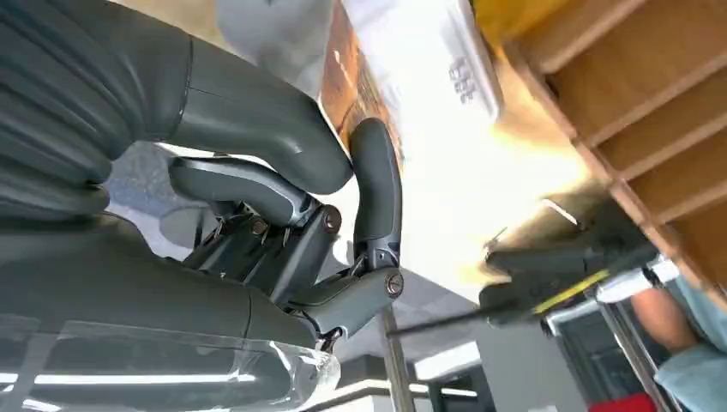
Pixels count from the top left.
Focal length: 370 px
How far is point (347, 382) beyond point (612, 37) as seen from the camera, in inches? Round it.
125in
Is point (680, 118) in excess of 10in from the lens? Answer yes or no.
No
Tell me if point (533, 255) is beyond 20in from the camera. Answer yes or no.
No
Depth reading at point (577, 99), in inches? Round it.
5in
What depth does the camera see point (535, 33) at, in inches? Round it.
5in
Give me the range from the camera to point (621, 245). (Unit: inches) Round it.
11in
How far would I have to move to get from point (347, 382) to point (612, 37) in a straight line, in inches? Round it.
141in
